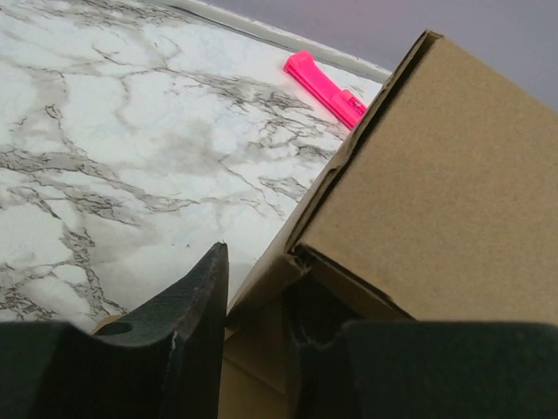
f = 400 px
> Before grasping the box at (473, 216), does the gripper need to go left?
no
